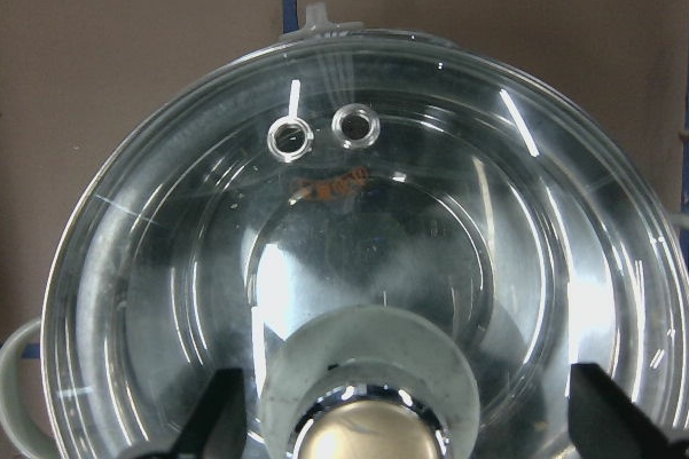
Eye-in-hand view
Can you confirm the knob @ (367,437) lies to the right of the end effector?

No.

